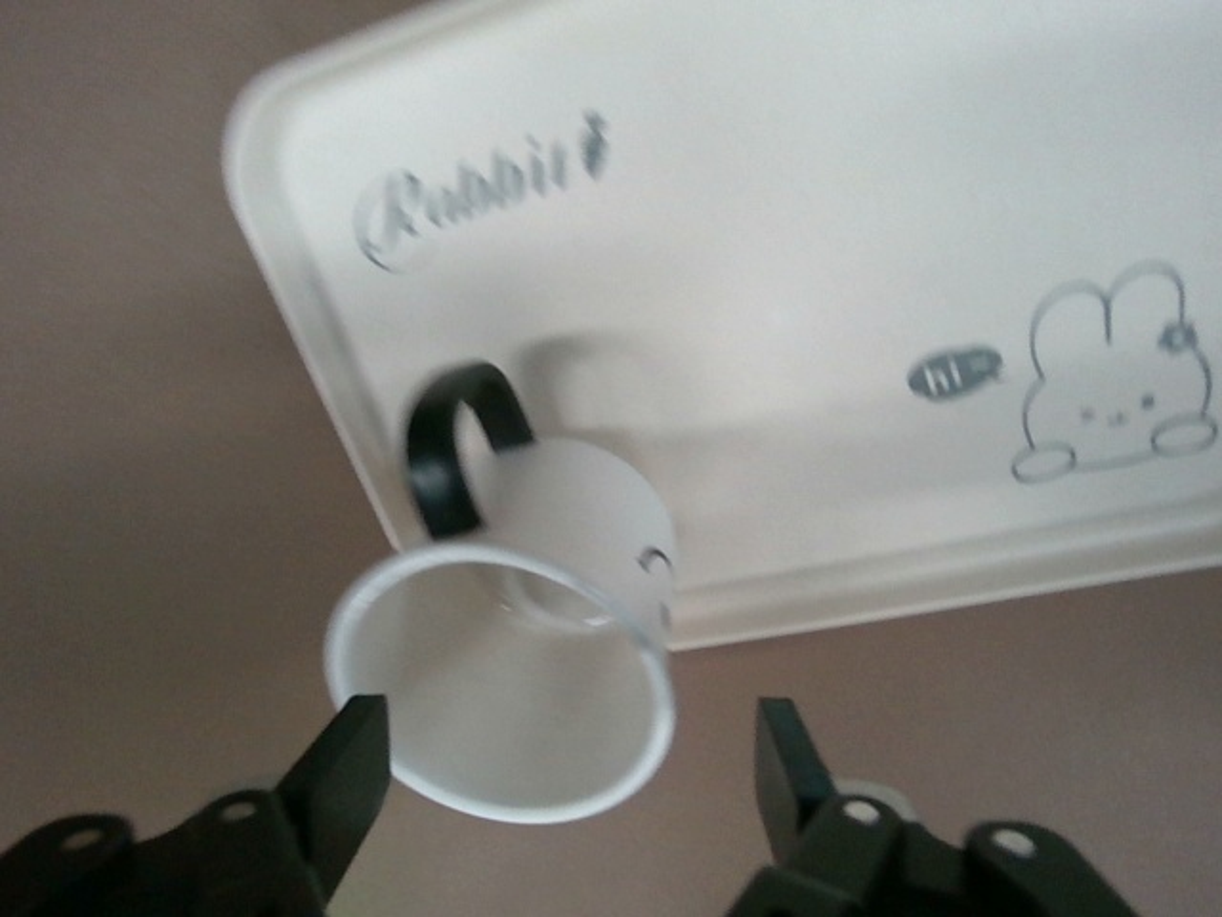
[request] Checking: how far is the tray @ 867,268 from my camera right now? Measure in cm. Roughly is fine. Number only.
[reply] 22
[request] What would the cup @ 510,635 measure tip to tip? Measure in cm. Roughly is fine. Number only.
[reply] 12
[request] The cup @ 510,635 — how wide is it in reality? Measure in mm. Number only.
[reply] 71
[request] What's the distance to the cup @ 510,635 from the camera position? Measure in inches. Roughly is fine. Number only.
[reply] 10
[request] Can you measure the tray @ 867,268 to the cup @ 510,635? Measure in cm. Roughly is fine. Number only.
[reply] 17
